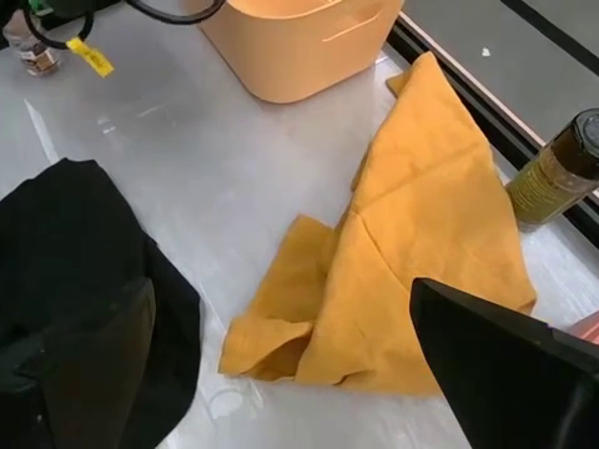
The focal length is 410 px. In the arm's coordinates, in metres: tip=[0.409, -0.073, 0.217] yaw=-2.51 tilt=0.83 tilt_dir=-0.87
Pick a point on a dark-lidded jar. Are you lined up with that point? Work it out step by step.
Dark-lidded jar: pixel (565, 164)
Spot straight below the gripper: (284, 379)
Offset right in the image: about 0.194 m
Offset up in the image: about 0.127 m
Image right, in the arm's axes = (cos(yaw), sin(yaw)) = (cos(-2.51), sin(-2.51)) = (-0.807, -0.590)
Image up, in the arm's axes = (-sin(yaw), cos(yaw)) = (0.590, -0.807)
Move = offset right * image right + offset up * image up = 0.194 * (-0.807, -0.590) + 0.127 * (0.590, -0.807) = (-0.082, -0.217) m
Goal = tip + move = (0.409, -0.073) + (-0.082, -0.217) = (0.327, -0.290) m
Length of the move = sqrt((-0.082)^2 + (-0.217)^2) = 0.232 m
Lined up (within 0.02 m)? 0.232 >= 0.02, so no
